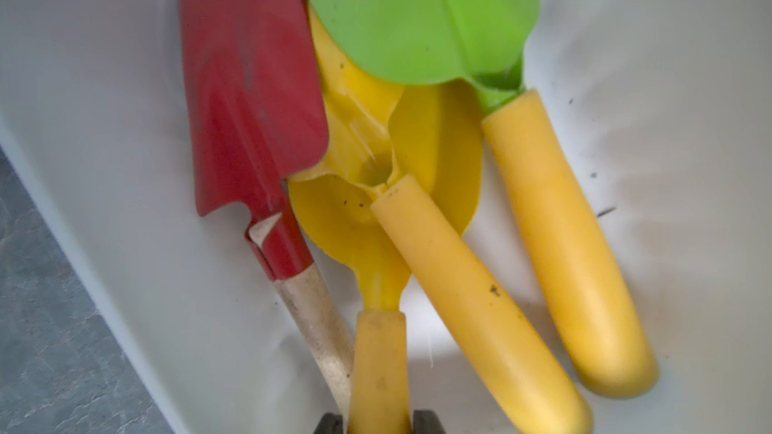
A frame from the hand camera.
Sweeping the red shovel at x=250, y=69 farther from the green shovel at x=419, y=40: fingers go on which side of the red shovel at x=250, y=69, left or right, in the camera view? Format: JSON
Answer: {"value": "right"}
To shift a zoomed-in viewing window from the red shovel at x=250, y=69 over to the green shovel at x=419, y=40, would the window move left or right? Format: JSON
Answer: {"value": "right"}
